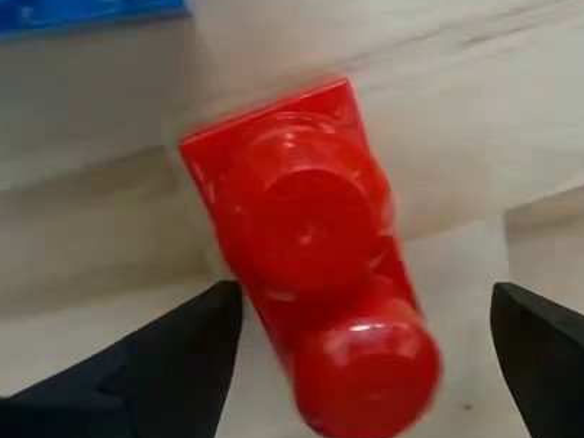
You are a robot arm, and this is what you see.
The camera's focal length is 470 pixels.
Comparing how far the surface at 320,399 and the surface at 580,132 are from the camera, the nearer is the surface at 320,399.
From where the picture was taken, the surface at 236,340 is about 10.3 cm away.
The surface at 552,187 lies at roughly 9.8 cm from the camera.
Seen from the camera, the surface at 148,94 lies at a depth of 8.6 cm.
The estimated depth of the surface at 202,92 from the camera is 8.6 cm.
The surface at 236,340 lies at a distance from the surface at 562,18 of about 9.3 cm.
In camera coordinates, the surface at 562,18 has a depth of 8.6 cm.
The segment joining the surface at 202,92 and the surface at 320,399 has a length of 5.7 cm.
